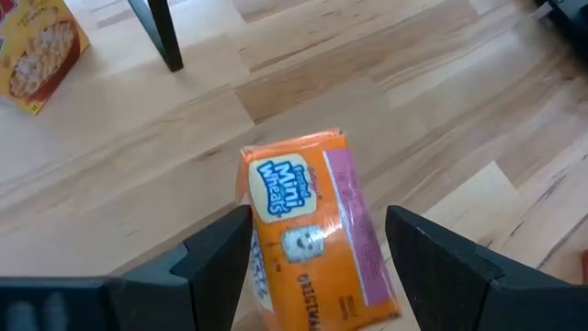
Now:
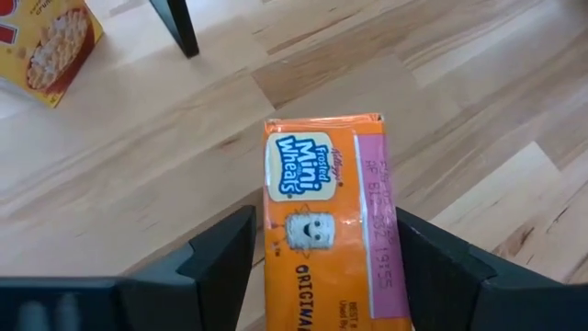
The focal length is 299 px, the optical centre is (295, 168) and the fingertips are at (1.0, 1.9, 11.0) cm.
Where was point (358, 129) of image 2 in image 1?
[325, 145]
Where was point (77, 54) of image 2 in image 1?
[62, 64]
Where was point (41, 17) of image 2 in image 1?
[29, 28]
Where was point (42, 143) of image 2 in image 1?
[22, 150]
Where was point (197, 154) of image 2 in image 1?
[179, 164]
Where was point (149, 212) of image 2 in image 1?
[129, 220]
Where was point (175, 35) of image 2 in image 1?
[160, 49]
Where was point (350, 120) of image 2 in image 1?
[317, 138]
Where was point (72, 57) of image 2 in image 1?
[56, 67]
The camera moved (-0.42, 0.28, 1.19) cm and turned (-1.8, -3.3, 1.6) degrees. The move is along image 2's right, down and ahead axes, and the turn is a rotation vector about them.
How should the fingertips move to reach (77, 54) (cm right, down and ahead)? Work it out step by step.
Same point in image 1: (62, 64)
Lens distortion: small
With the camera's turn undone = (62, 64) rotated by (1.8, 3.3, -1.6) degrees = (83, 64)
Shift in y = 64 − 54 = 10 px
Pixels from centre = 64 − 168 = -104 px
Depth = (focal length × move down − pixels from centre × move ahead) ÷ shift = (299 × 0.28 − (-104) × 1.19) ÷ 10 = (83.72 − (-123.76)) ÷ 10 = 207.48 ÷ 10 = 20.7 cm
Right of the camera ≈ -15.3 cm
Down from the camera ≈ -8.0 cm
From the fingertips = (right, down, depth) − fingertips = (-15.3, -8.0, 20.7) − (1.0, 1.9, 11.0) = (-16.3, -9.9, 9.7) cm
Is that point where the fingertips would close? no
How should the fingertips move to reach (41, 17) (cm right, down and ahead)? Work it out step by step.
Same point in image 1: (29, 28)
Lens distortion: small
With the camera's turn undone = (29, 28) rotated by (1.8, 3.3, -1.6) degrees = (51, 31)
Shift in y = 31 − 17 = 14 px
Pixels from centre = 31 − 168 = -137 px
Depth = (focal length × move down − pixels from centre × move ahead) ÷ shift = (299 × 0.28 − (-137) × 1.19) ÷ 14 = (83.72 − (-163.03)) ÷ 14 = 246.75 ÷ 14 = 17.6 cm
Right of the camera ≈ -15.2 cm
Down from the camera ≈ -9.0 cm
From the fingertips = (right, down, depth) − fingertips = (-15.2, -9.0, 17.6) − (1.0, 1.9, 11.0) = (-16.2, -10.9, 6.6) cm
Is that point where the fingertips would close? no
